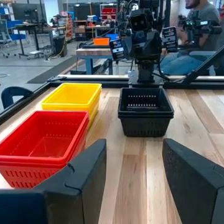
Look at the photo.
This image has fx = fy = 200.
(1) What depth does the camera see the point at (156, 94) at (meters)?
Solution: approximately 0.549 m
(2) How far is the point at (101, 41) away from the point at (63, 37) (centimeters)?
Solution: approximately 276.4 cm
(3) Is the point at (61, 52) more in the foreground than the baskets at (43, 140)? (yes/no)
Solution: no
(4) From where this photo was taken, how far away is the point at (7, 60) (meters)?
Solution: approximately 4.994 m
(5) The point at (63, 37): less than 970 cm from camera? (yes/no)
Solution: yes
